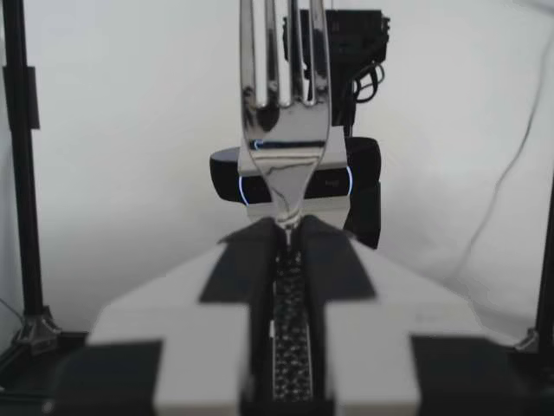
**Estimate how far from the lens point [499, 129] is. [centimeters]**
About 81.3 cm.

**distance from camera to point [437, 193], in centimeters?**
Around 84.8 cm.

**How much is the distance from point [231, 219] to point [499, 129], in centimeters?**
approx 42.7 cm

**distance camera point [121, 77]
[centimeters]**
It's roughly 82.5 cm from the lens.

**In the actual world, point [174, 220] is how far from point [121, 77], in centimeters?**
Around 23.0 cm.

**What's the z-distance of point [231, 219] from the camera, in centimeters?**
87.2 cm or so.

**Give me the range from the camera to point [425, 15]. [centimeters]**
Maybe 79.7 cm.

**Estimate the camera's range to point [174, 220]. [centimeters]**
Maybe 87.0 cm.

